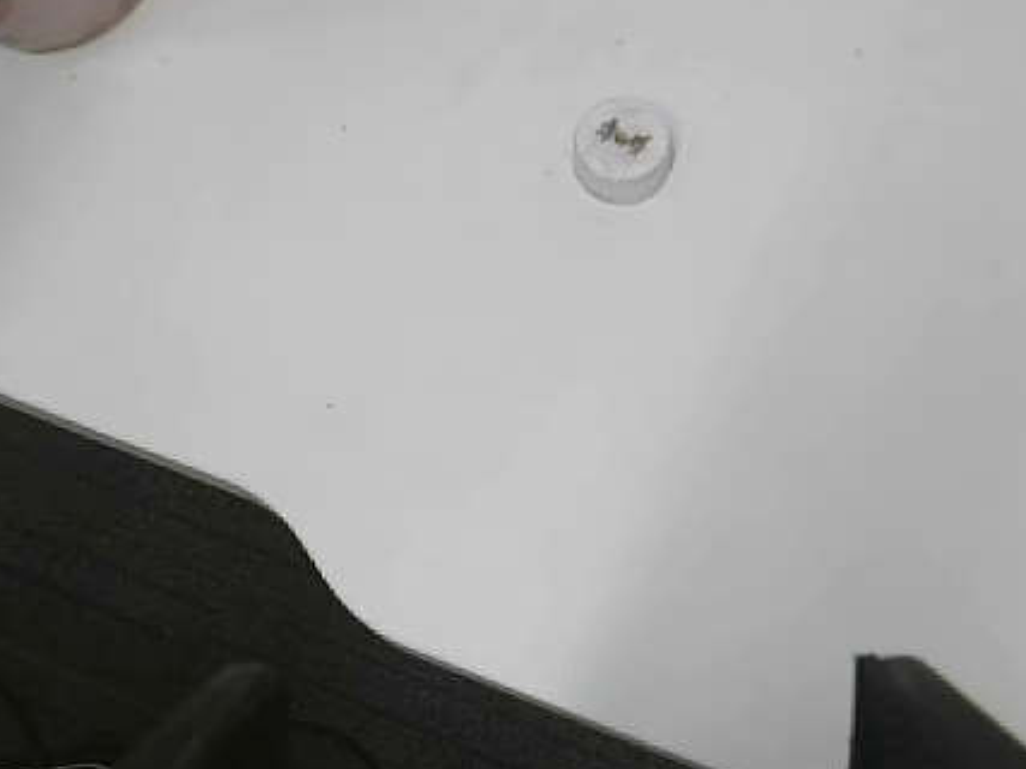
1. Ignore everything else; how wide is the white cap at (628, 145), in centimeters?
3.0
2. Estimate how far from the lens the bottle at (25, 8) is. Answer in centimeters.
37.9
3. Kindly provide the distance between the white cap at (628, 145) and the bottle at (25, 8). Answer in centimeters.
19.8
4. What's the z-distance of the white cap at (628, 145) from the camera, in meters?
0.363
